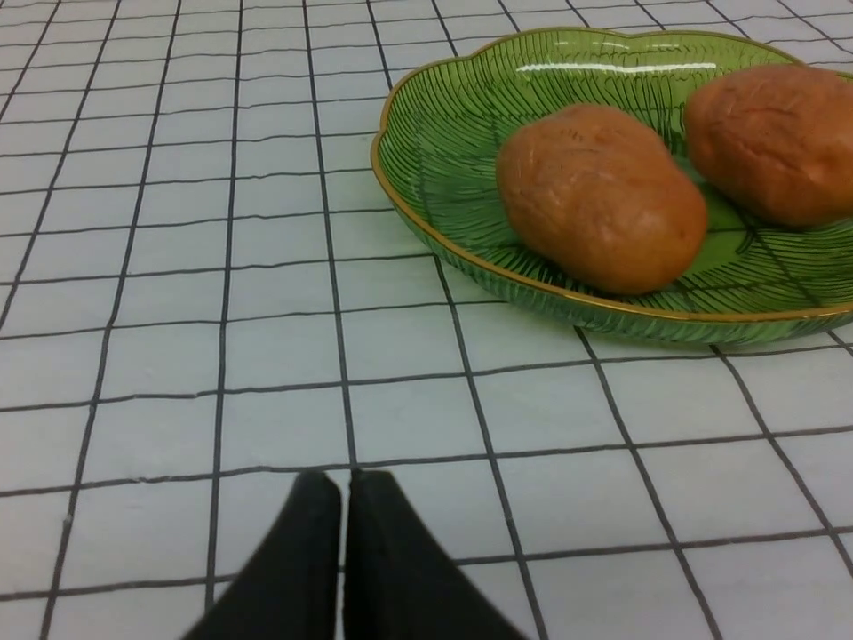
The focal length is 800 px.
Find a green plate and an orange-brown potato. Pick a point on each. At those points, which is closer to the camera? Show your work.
Green plate: at (774, 285), depth: about 33.6 cm
Orange-brown potato: at (604, 205), depth: about 29.8 cm
Depths: 29.8 < 33.6
Closer to the camera: orange-brown potato
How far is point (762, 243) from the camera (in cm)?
35.9
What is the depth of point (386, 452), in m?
0.281
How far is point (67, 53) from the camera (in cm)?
54.6
